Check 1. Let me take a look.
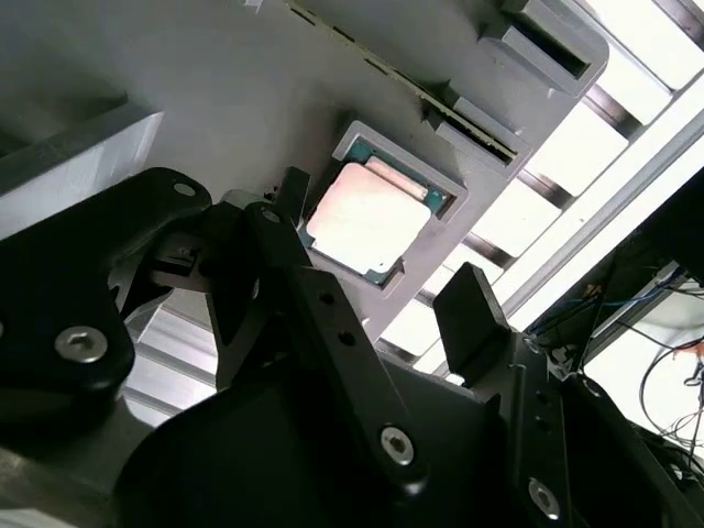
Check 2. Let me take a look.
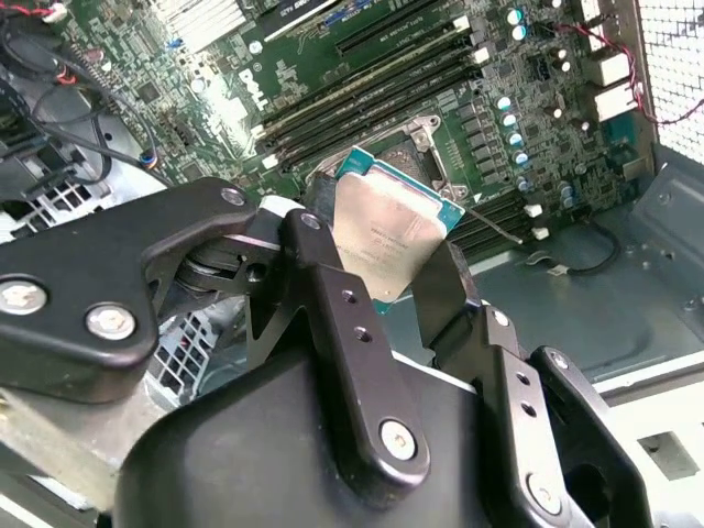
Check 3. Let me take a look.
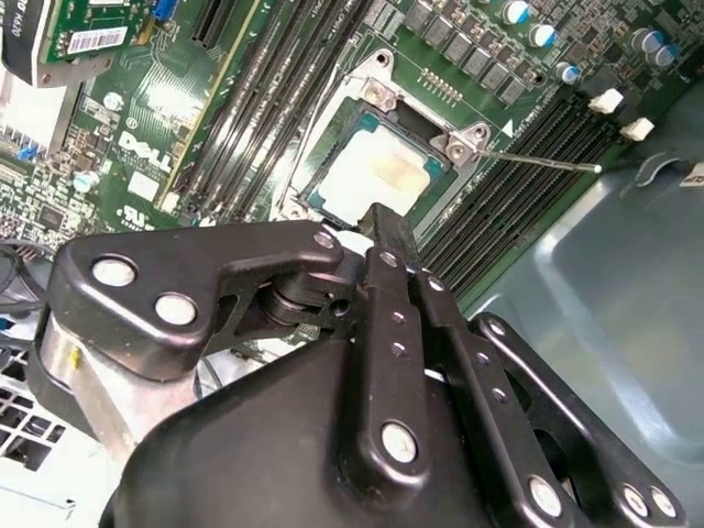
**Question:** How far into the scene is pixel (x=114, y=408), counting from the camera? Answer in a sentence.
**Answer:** It's 63 millimetres away.

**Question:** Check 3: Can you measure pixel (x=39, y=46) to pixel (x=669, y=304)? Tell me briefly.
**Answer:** About 221 millimetres.

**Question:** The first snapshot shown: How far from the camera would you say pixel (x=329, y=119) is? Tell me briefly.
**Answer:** 180 millimetres, roughly.

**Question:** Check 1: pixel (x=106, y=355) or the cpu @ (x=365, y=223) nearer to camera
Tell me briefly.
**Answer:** Pixel (x=106, y=355).

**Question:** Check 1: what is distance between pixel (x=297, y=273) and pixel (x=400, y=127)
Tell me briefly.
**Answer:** About 113 millimetres, straight-line.

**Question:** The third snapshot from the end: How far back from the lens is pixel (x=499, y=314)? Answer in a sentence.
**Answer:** It's roughly 129 millimetres from the lens.

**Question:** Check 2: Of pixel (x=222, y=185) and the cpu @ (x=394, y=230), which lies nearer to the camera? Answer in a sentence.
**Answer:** That would be pixel (x=222, y=185).

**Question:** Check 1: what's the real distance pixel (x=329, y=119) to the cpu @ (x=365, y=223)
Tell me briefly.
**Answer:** About 46 millimetres, straight-line.

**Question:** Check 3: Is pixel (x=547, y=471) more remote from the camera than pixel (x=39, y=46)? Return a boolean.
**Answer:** False

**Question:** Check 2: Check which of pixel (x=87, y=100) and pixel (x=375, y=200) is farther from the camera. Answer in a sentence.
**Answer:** Pixel (x=87, y=100) sits farther back.

